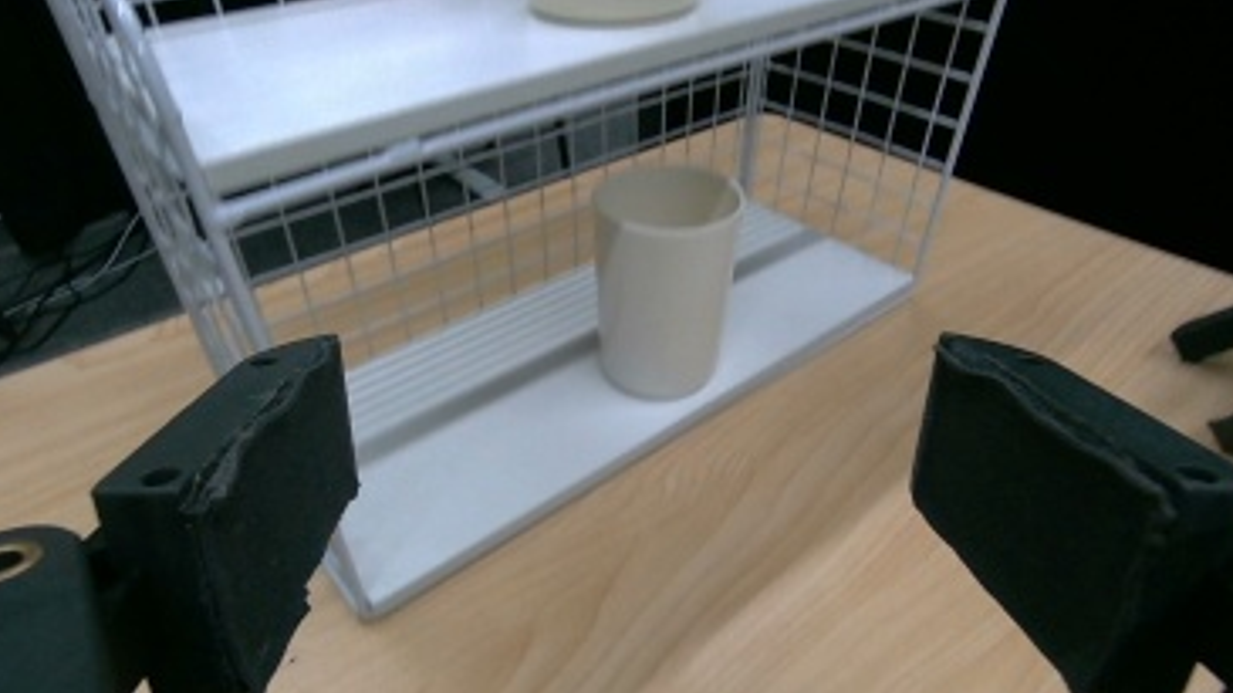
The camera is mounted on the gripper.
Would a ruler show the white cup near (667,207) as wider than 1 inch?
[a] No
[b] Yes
b
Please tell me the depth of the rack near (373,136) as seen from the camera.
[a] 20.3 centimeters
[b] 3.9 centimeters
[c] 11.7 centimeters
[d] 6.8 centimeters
a
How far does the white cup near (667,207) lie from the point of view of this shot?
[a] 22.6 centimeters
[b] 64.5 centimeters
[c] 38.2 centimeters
c
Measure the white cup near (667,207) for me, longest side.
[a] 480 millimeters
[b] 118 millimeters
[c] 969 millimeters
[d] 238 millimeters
b
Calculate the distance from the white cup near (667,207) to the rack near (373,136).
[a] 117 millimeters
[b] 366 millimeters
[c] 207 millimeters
c
